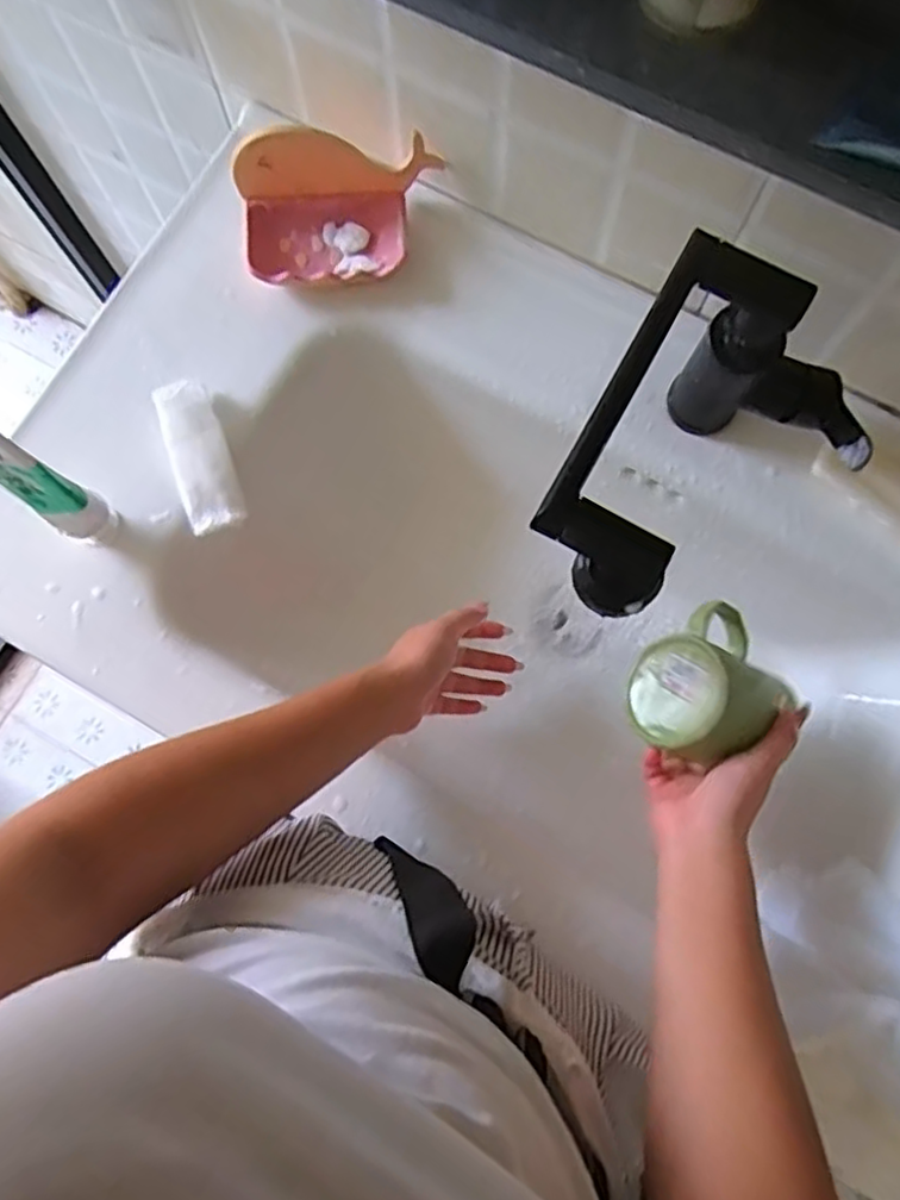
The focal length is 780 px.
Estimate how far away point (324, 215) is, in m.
0.557
